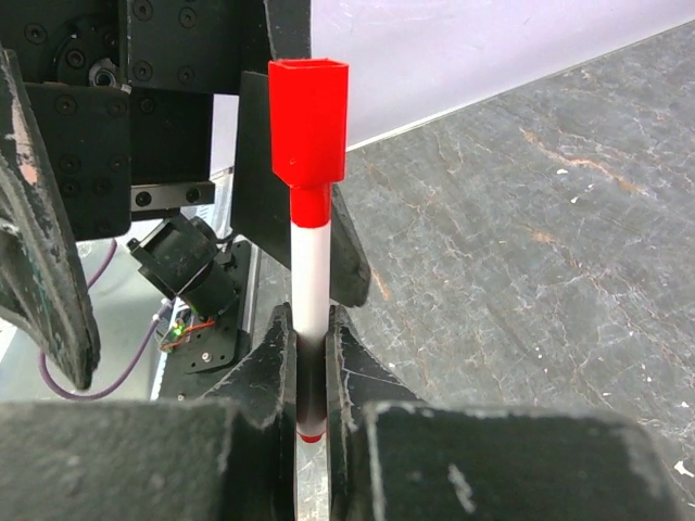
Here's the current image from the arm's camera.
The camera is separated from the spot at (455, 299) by 0.477 metres.
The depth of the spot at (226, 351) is 0.534 metres.
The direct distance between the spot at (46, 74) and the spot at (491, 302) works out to 0.407 metres.
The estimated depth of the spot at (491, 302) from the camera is 0.459 metres.
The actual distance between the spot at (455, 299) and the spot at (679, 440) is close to 0.205 metres.
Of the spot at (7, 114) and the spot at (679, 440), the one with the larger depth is the spot at (679, 440).
